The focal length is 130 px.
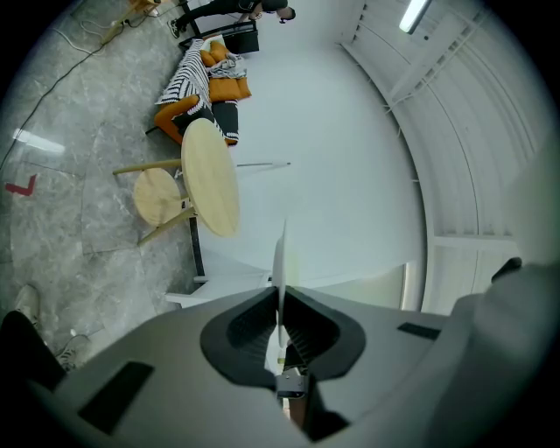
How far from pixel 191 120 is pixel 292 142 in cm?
93.5

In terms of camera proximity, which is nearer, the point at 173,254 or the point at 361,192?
the point at 173,254

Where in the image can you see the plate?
(282, 255)

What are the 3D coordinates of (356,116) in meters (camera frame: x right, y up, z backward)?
(0.932, 1.304, -1.217)

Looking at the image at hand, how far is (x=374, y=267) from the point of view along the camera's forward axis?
1.201m

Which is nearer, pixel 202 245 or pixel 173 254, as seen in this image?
pixel 173 254

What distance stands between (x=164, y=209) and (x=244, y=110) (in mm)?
1396

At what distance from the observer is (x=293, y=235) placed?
1.216 metres

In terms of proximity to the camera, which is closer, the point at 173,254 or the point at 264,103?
the point at 173,254

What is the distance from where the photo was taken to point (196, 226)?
123.7 cm

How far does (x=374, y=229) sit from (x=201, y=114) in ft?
5.972

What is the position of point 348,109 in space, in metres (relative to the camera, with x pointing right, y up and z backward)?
(0.845, 1.404, -1.220)

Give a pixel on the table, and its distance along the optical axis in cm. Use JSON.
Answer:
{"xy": [211, 180], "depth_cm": 50.3}

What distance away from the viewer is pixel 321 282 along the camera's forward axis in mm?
1201

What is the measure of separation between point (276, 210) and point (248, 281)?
0.683 meters

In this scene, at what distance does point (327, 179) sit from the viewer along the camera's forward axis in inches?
47.90

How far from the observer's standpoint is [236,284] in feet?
3.327

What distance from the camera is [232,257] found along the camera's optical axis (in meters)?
1.222

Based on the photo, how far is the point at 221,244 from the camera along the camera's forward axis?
4.024 ft
